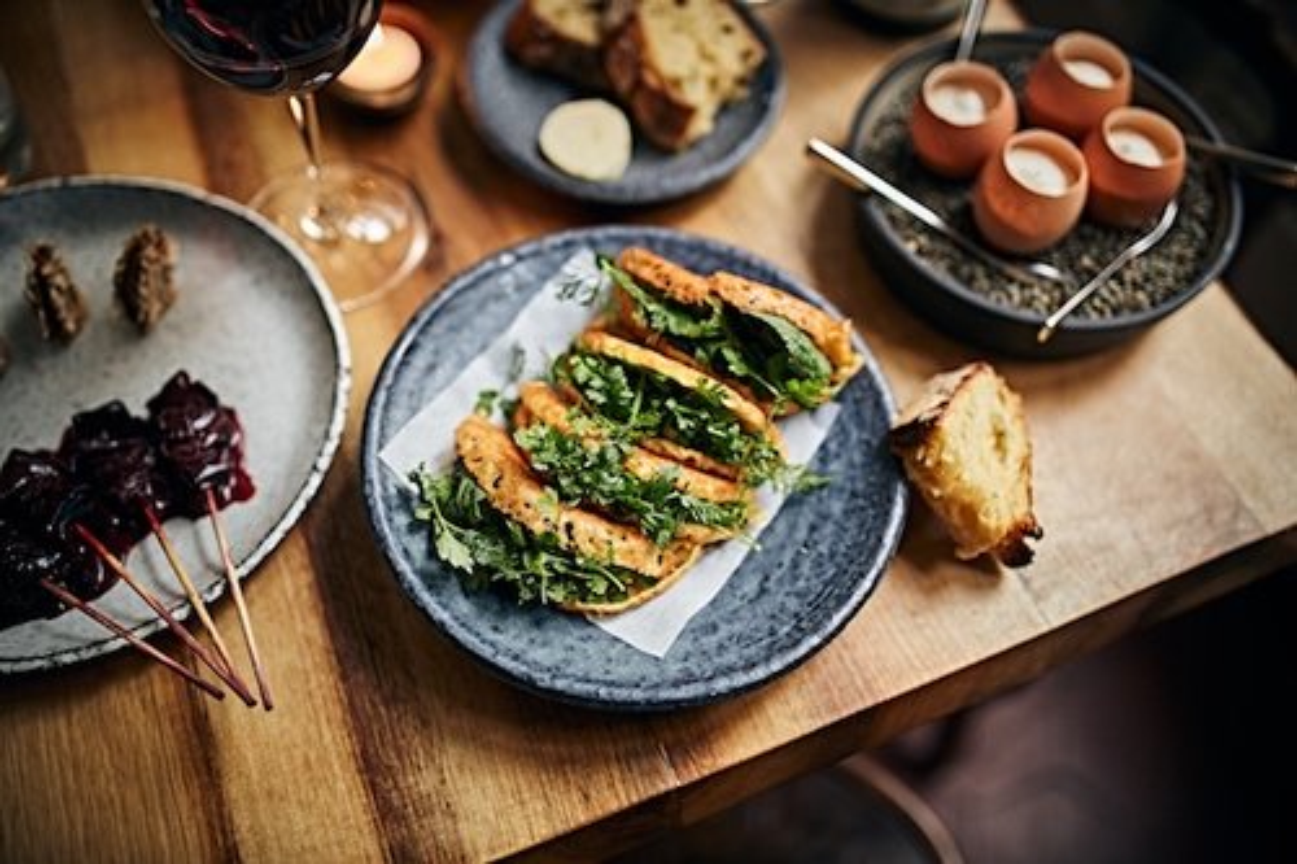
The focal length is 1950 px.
Query: Give me the direct distance from the beetroot skewer at pixel (208,478) to the oval serving platter at pixel (756,595). Answer in inches. No need to be exact.
Result: 9
Query: Say the depth of the dark bowl. Answer in inches. No need to be exact.
Result: 37
Query: What's the distance from my viewpoint to the oval serving platter at pixel (756,595), in inches? No need to be exact.
Result: 32
Query: What depth would a depth sensor at the camera report for the metal spoon at pixel (929,216), in inches? No need to be exact.
Result: 36
